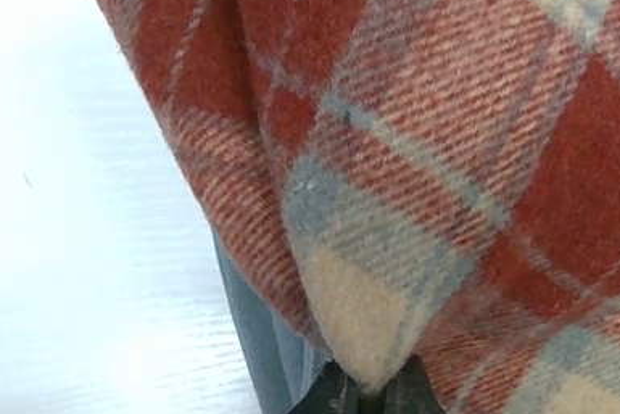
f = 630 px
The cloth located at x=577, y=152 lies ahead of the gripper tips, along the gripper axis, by 1.5cm.
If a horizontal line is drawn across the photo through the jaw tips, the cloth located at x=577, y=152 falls above it.
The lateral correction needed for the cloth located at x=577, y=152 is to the right.
